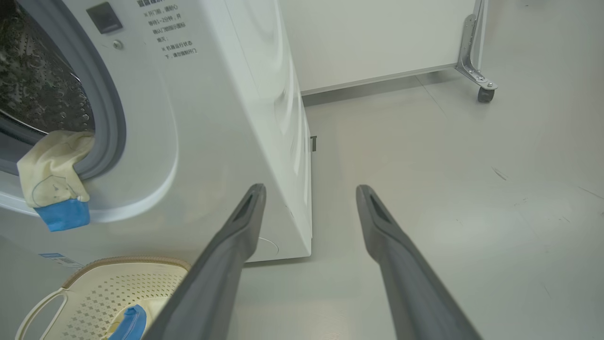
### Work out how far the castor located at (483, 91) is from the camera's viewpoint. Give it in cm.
74.6

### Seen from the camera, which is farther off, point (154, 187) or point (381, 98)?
point (381, 98)

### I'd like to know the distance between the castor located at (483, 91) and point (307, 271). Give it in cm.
80.4

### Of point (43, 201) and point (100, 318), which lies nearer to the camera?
point (43, 201)

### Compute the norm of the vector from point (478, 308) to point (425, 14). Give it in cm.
84.0

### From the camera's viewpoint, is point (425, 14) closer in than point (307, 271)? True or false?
False.

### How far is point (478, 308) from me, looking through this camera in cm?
36.9

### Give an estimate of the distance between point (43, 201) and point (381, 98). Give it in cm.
97.5

